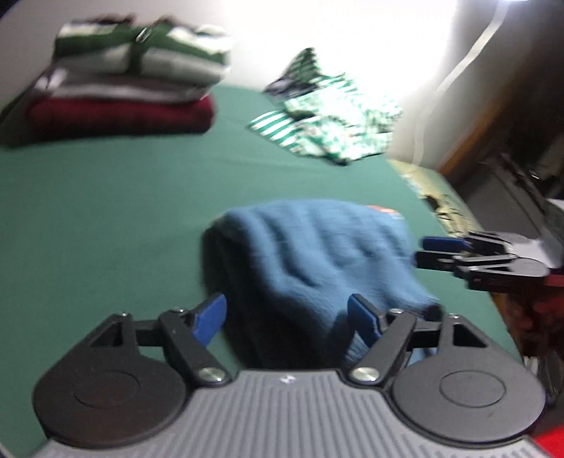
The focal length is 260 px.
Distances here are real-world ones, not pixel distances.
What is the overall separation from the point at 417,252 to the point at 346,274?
108mm

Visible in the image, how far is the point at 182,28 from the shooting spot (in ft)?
0.803

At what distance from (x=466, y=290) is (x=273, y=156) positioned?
1.277ft

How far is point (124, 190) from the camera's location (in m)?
0.216

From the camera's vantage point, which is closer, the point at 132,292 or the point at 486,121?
the point at 132,292

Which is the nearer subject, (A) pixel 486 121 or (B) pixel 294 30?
(B) pixel 294 30

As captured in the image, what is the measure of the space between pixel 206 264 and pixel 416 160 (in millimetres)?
1211

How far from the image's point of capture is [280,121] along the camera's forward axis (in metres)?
0.449

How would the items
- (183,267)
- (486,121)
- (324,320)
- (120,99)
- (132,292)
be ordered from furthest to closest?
(486,121), (120,99), (183,267), (132,292), (324,320)

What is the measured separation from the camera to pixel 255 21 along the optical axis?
15.62 inches

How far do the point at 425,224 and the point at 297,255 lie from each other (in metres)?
0.365

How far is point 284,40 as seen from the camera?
0.459m

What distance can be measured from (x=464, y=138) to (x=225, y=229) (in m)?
1.504

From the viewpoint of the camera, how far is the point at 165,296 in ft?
0.575

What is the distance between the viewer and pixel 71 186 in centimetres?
18.7

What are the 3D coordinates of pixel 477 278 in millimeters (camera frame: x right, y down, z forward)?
(167, 40, 188)

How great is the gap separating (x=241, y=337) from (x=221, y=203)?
0.140 m

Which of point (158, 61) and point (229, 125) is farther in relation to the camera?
point (229, 125)

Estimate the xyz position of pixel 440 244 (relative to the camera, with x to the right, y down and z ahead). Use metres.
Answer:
(0.164, 0.013, 0.254)

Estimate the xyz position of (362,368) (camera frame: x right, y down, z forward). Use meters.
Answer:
(0.019, 0.036, 0.061)

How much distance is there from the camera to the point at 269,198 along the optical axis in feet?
0.985

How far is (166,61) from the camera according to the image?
8.79 inches

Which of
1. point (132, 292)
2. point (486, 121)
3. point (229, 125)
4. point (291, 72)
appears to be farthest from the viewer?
point (486, 121)
